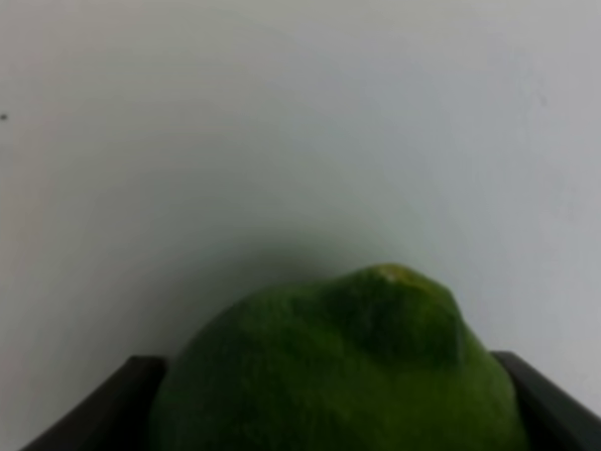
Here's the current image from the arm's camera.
1. Are the camera and pixel 215,429 more than 100 mm apart? Return a boolean.
False
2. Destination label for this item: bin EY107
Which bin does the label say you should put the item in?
Bin EY107
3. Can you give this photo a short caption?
Green rounded object between dark gripper fingers
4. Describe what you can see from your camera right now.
A dark green, rounded object with a raised bump on top sits at the bottom of the view, with dark gripper fingers on either side of it. Behind it is a plain, pale grey surface with a small dark speck near the left edge. The picture is rather blurry.
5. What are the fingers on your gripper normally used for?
They are used for grasping and holding things.
